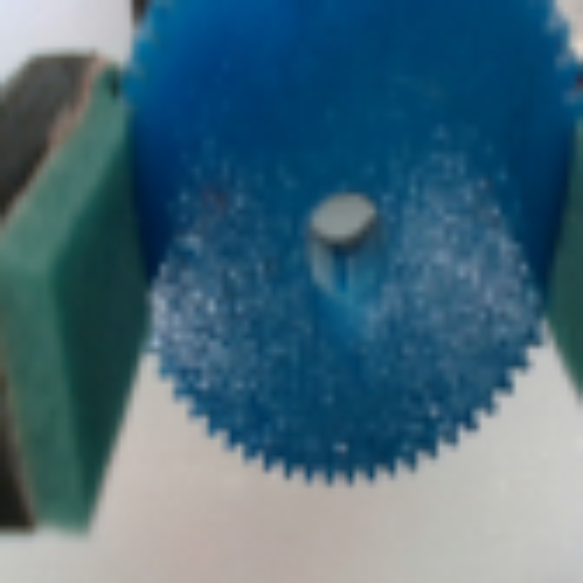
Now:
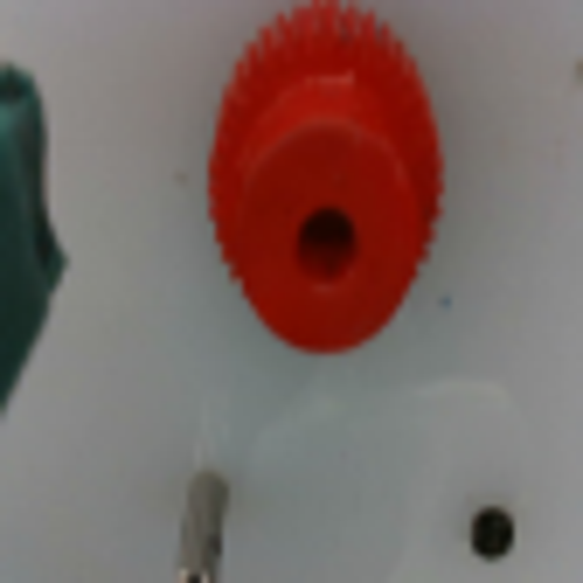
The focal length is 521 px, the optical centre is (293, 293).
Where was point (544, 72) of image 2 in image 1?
out of view
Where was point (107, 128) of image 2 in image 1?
out of view
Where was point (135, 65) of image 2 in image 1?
out of view
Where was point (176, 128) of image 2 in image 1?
out of view
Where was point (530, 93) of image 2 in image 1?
out of view
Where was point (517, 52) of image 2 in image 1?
out of view
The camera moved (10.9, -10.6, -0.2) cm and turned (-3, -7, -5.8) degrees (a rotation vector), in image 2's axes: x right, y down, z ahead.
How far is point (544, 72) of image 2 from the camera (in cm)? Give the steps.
Same point in image 1: out of view, so can't triangulate
Depth ≈ 18.2 cm
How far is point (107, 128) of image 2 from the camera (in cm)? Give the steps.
Same point in image 1: out of view, so can't triangulate
Depth ≈ 19.6 cm
